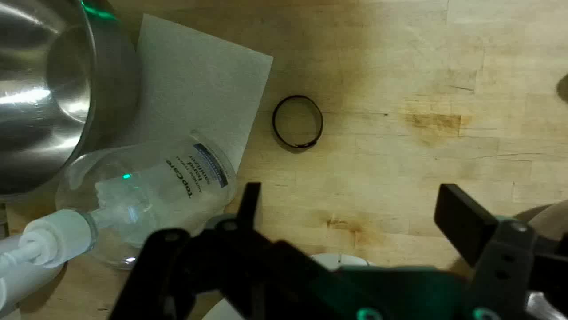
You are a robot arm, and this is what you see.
Pixel column 460, row 216 has a depth from the camera of 13.8 centimeters.
Of the pair the pump sanitizer bottle located at column 151, row 196 and pixel column 320, row 190, the one farther out is pixel column 320, row 190.
Between the pump sanitizer bottle located at column 151, row 196 and pixel column 320, row 190, the distance is 20.2 centimeters.
Measured from the camera, pixel column 286, row 101 is 37.9 centimeters away.
Pixel column 486, row 104 has a depth from the camera of 34.0 centimeters.
The z-distance from the camera to pixel column 538, row 25 is 31.9 centimeters.
The range from the camera to pixel column 191, row 177 is 30.2 centimeters.
Pixel column 191, row 177 and pixel column 538, row 25 are 36.6 centimeters apart.
